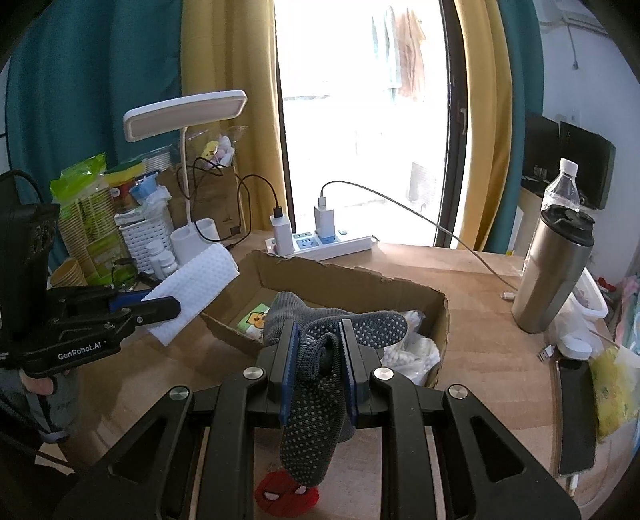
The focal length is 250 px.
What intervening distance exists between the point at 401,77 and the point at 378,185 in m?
0.807

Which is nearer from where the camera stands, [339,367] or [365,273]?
[339,367]

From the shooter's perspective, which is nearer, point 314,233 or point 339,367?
point 339,367

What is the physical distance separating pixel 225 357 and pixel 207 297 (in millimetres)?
122

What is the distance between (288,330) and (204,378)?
0.217m

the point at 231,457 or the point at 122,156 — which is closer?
the point at 231,457

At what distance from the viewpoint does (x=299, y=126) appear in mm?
1597

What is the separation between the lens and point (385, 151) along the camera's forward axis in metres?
1.510

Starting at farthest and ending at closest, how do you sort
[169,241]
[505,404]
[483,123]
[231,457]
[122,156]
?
[483,123] > [122,156] > [169,241] > [505,404] > [231,457]

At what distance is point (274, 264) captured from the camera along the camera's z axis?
336 mm

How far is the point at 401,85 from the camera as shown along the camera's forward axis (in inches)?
46.18

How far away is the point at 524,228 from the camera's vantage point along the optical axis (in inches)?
33.10

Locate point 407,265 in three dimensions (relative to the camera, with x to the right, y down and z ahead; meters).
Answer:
(0.157, 0.007, 0.405)

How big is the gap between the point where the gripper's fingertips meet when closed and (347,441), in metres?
0.146

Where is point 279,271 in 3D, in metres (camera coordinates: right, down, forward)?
(-0.051, 0.014, 0.340)

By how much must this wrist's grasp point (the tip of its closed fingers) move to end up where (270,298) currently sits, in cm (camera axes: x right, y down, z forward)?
(-6.7, 1.7, 22.3)

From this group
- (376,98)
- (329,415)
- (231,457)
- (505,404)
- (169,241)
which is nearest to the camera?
(231,457)

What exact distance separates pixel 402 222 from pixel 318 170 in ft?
2.443

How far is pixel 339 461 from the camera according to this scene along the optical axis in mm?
167

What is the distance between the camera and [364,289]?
0.944ft

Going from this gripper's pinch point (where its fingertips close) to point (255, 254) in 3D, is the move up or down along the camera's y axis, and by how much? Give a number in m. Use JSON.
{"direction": "up", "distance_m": 0.046}

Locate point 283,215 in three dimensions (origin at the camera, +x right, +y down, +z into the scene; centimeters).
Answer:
(-5.4, -7.6, 40.4)

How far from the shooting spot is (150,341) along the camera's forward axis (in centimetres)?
29.1

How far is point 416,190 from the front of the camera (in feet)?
5.146

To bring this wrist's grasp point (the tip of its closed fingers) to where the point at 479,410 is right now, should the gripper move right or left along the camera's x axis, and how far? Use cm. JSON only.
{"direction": "right", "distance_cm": 4.7}

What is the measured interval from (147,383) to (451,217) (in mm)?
1352

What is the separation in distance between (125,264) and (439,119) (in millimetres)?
1600
